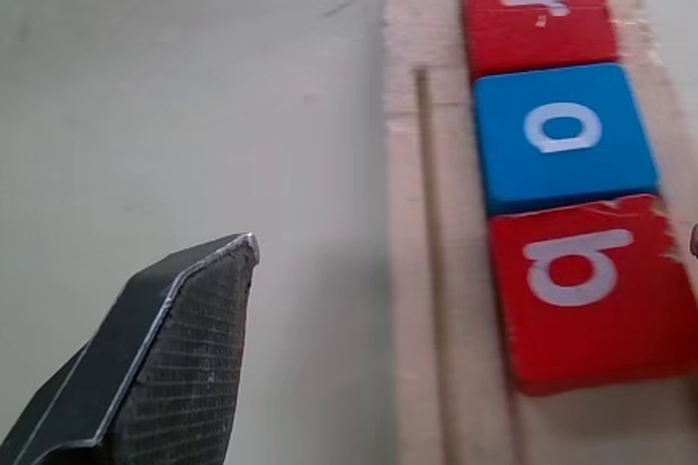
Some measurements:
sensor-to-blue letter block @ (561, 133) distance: 123 mm
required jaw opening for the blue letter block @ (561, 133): 31 mm
